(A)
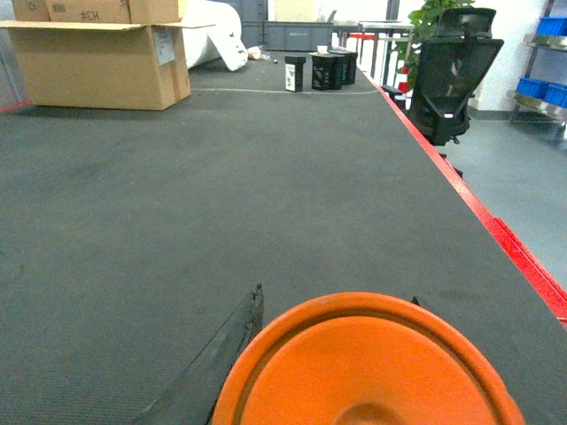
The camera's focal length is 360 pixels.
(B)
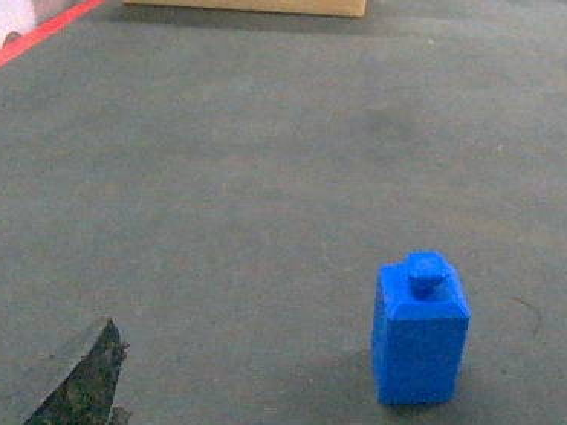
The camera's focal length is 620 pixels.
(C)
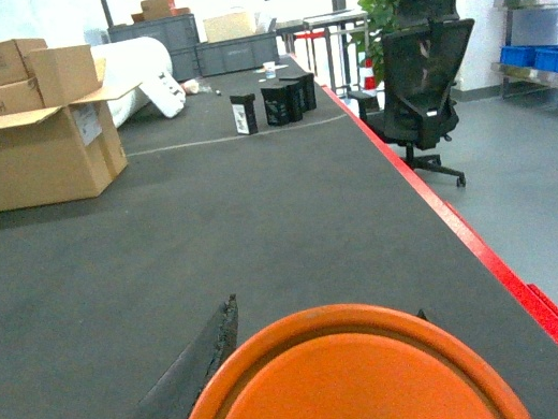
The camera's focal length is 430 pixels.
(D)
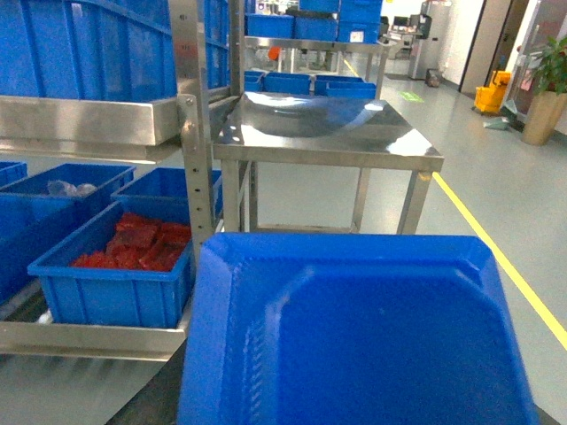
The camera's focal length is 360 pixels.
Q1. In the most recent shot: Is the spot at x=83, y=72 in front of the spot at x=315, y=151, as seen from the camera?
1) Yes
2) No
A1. 1)

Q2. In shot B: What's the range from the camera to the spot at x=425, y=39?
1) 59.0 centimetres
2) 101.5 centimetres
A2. 2)

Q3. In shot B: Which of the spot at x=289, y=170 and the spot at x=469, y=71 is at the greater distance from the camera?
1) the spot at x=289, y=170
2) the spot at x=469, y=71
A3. 2)

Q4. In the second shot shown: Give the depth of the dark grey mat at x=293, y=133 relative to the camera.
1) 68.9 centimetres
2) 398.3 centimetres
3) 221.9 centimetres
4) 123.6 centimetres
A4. 1)

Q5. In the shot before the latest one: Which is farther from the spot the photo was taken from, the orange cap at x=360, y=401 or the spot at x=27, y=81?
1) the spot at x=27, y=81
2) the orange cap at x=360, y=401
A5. 1)

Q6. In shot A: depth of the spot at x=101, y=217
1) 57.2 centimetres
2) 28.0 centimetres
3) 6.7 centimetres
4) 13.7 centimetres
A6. 1)

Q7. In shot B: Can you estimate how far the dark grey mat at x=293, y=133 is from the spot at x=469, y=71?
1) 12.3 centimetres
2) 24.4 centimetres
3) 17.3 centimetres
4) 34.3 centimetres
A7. 4)

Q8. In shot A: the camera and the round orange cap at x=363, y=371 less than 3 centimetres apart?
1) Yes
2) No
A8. 2)

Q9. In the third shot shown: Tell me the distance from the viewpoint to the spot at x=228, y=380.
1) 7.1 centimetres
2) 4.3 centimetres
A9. 1)

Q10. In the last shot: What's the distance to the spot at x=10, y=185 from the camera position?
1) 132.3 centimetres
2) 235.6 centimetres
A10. 1)

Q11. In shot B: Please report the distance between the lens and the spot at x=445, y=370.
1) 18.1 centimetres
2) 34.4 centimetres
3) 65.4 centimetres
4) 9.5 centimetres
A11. 2)

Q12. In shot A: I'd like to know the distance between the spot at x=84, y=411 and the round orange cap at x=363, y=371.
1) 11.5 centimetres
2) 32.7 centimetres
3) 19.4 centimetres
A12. 2)

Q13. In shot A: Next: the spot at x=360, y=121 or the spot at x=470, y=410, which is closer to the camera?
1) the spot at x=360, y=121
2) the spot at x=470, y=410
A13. 2)

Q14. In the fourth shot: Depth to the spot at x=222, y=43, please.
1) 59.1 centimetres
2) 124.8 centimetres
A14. 2)

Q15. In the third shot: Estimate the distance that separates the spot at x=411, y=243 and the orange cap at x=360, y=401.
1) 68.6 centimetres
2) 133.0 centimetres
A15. 1)

